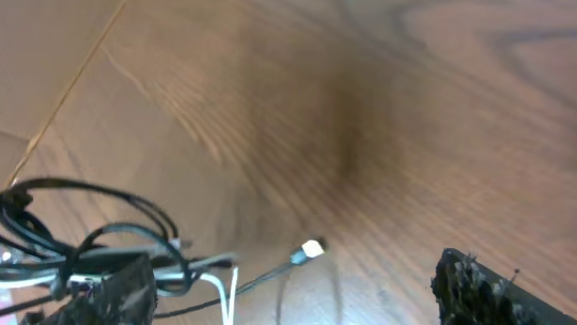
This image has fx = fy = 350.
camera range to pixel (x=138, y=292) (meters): 0.092
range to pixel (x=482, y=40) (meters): 0.313
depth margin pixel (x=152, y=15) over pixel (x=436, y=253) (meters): 0.375
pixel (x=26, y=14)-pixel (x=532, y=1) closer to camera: pixel (x=532, y=1)
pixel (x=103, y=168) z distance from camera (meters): 0.587
